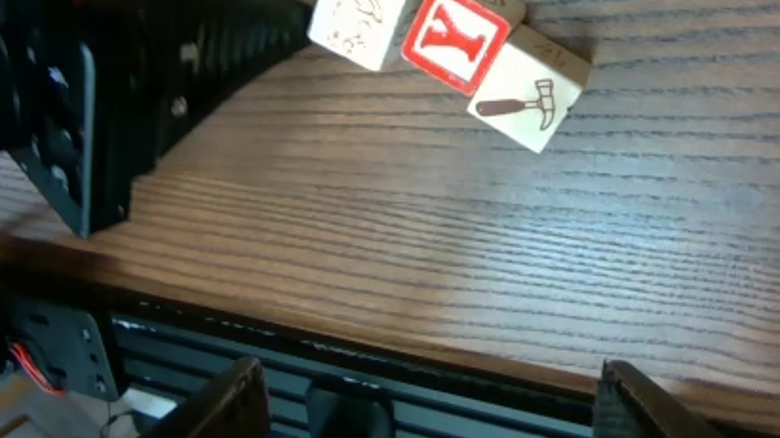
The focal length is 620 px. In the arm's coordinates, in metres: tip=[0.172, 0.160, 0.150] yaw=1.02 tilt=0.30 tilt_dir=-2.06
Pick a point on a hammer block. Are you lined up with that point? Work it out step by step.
Hammer block: pixel (537, 77)
Where the gripper would land: (545, 109)
Gap right in the image ≈ -0.003 m
Gap up in the image ≈ 0.011 m
Image right, in the arm's axes = (cos(yaw), sin(yaw)) = (cos(1.02), sin(1.02)) = (0.523, 0.852)
Image up, in the arm's axes = (-sin(yaw), cos(yaw)) = (-0.852, 0.523)
Move = gap right × image right + gap up × image up = -0.003 × (0.523, 0.852) + 0.011 × (-0.852, 0.523) = (-0.011, 0.003) m
Goal = tip + move = (0.172, 0.160) + (-0.011, 0.003) = (0.161, 0.163) m
Length of the move = √((-0.011)² + 0.003²) = 0.011 m
Lined up (within 0.02 m)? 0.011 < 0.02, so yes
